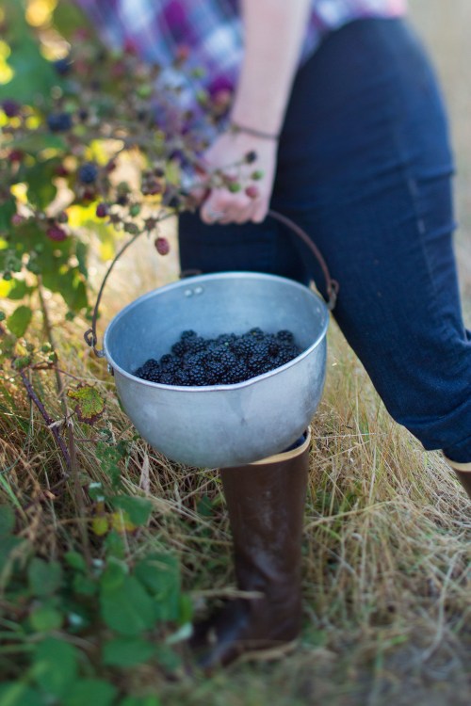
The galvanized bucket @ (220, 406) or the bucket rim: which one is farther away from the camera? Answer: The bucket rim, by depth.
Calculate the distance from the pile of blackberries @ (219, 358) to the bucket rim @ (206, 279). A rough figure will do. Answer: That's roughly 149 mm.
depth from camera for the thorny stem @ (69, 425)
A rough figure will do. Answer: The thorny stem @ (69, 425) sits about 1165 mm away.
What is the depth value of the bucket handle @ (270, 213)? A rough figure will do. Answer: 1132 mm or so.
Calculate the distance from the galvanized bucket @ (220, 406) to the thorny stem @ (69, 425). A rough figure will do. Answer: ~230 mm
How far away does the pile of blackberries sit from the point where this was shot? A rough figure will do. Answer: Approximately 1142 mm.
